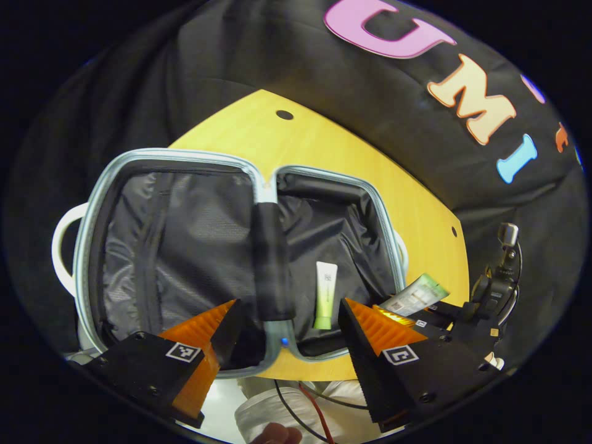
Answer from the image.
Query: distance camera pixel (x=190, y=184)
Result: 0.235 m
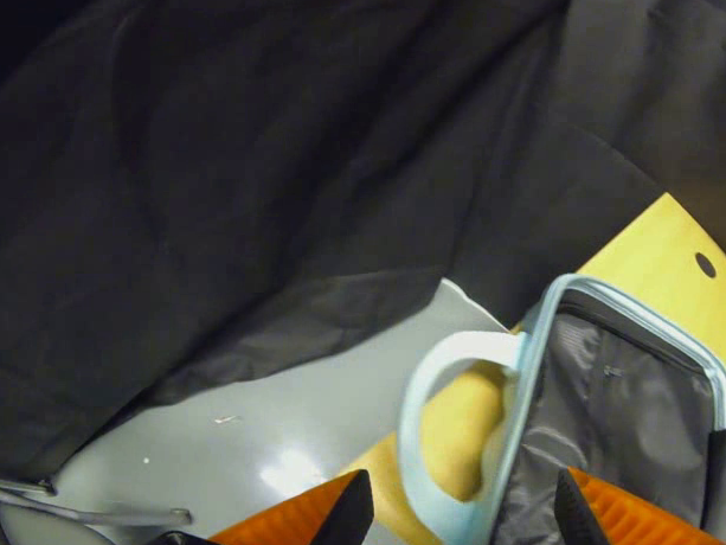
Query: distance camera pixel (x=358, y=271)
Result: 0.841 m
